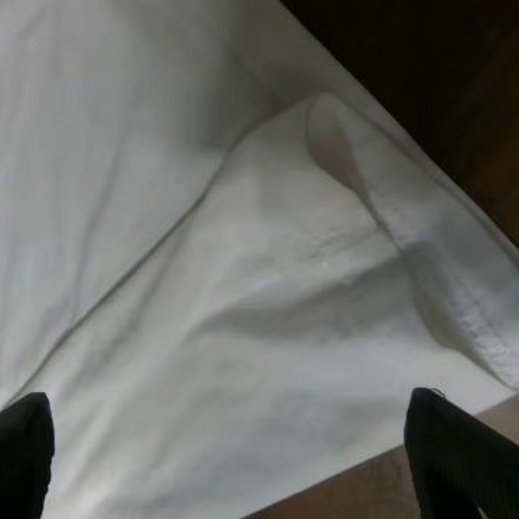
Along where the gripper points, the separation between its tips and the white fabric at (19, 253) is 0.131 metres.
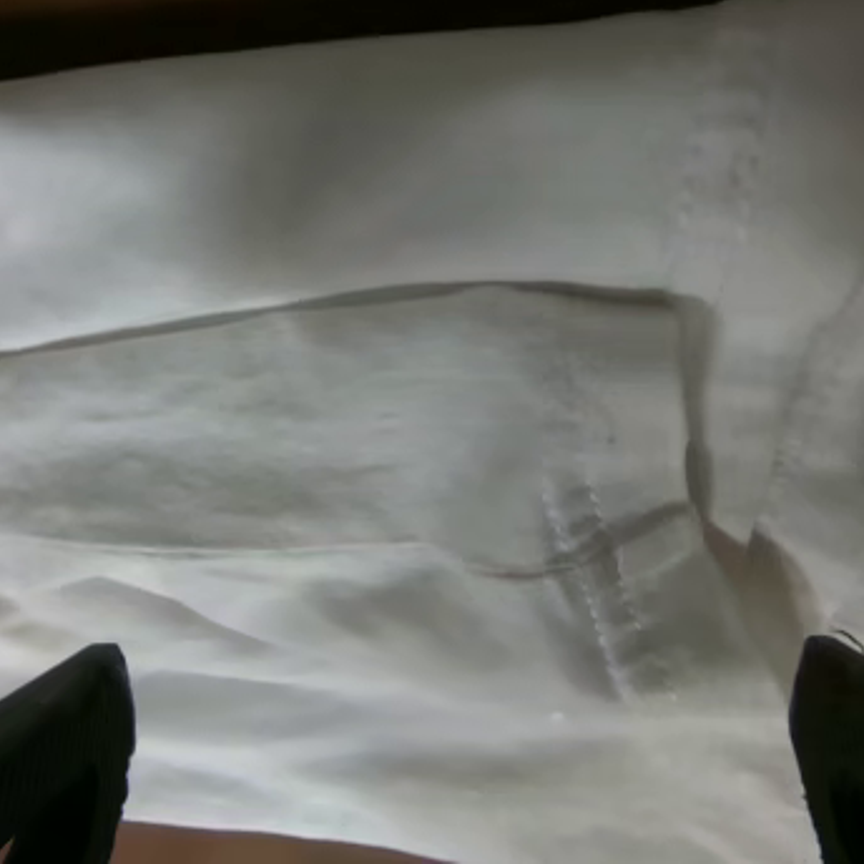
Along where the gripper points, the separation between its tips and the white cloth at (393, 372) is 0.027 metres.
